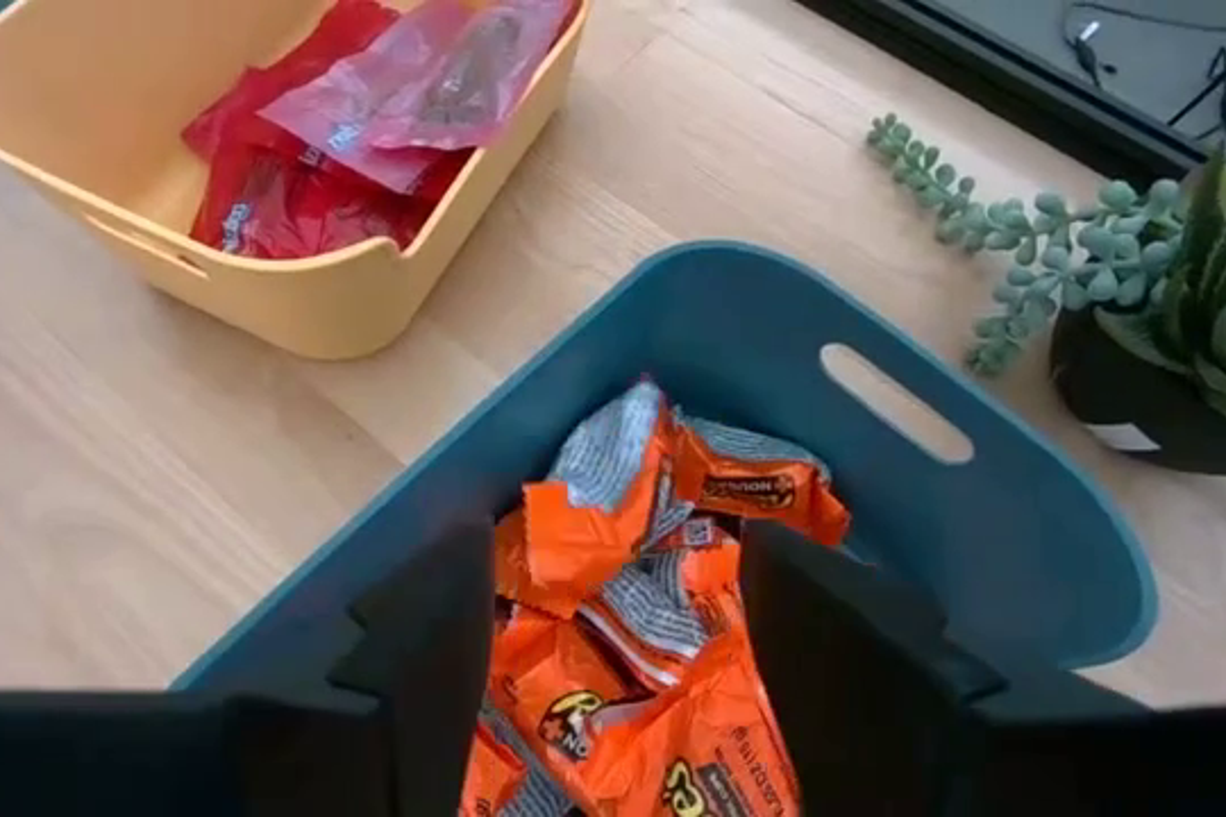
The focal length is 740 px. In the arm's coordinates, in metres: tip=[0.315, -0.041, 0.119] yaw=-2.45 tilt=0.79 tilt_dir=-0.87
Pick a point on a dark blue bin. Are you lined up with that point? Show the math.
Dark blue bin: at (995, 529)
Going straight down, the gripper lands at: (593, 633)
Offset right in the picture ≈ 0.106 m
Offset up in the picture ≈ 0.025 m
Picture right, in the arm's axes = (cos(yaw), sin(yaw)) = (cos(-2.45), sin(-2.45)) = (-0.770, -0.638)
Picture up, in the arm's axes = (-sin(yaw), cos(yaw)) = (0.638, -0.770)
Move = offset right * picture right + offset up * picture up = 0.106 * (-0.770, -0.638) + 0.025 * (0.638, -0.770) = (-0.066, -0.087) m
Target = tip + move = (0.315, -0.041) + (-0.066, -0.087) = (0.249, -0.128) m
Length of the move = sqrt((-0.066)^2 + (-0.087)^2) = 0.109 m
Lined up (within 0.02 m)? 0.109 >= 0.02, so no
